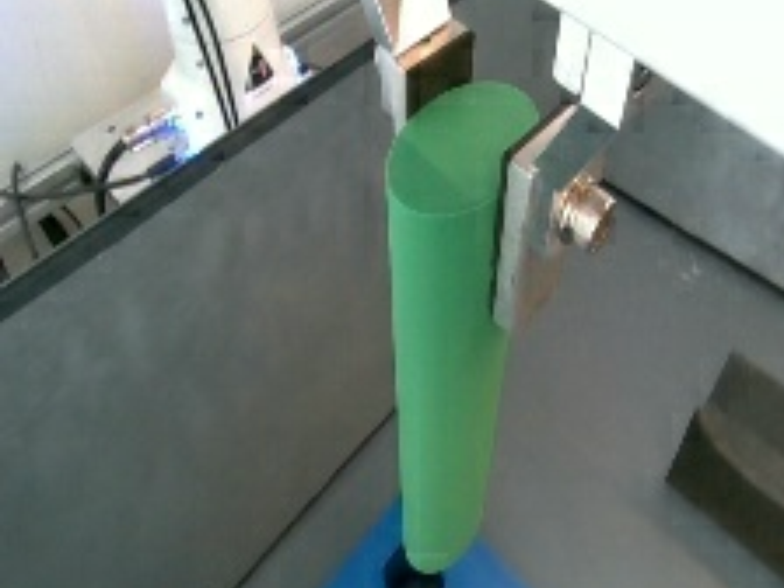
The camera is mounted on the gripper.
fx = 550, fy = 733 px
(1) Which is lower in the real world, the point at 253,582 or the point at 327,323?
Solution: the point at 253,582
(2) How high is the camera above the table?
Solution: 40.8 centimeters
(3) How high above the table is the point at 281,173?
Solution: 14.5 centimeters
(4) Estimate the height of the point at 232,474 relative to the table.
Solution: 4.8 centimeters
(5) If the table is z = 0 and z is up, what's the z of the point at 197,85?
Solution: 11.4 centimeters
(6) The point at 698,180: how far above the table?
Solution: 3.9 centimeters
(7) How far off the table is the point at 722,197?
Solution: 3.7 centimeters
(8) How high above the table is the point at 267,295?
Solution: 10.2 centimeters
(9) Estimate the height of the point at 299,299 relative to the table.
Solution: 9.0 centimeters
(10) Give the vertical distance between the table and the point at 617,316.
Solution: 0.0 centimeters
